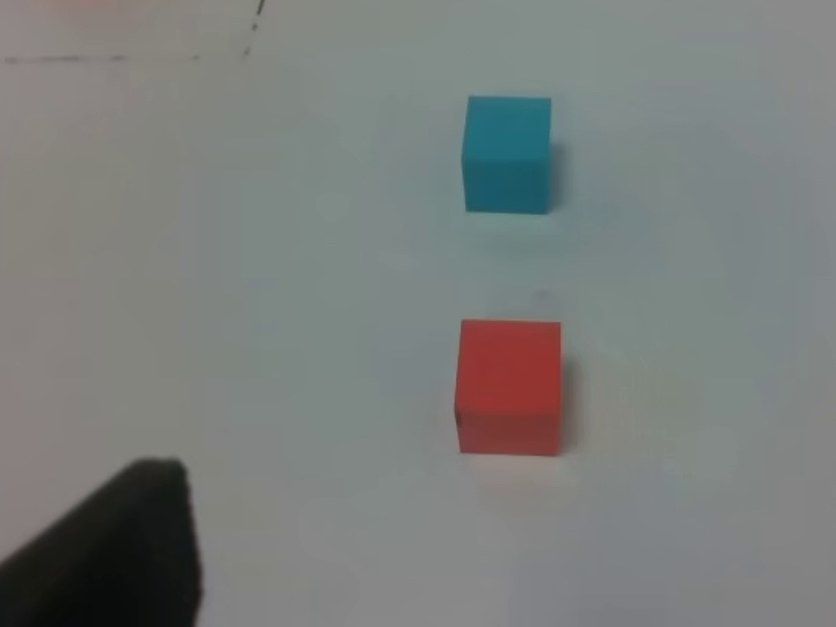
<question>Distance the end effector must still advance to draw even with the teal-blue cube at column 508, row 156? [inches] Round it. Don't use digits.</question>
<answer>twelve inches</answer>
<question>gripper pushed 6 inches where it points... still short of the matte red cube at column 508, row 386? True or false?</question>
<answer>true</answer>
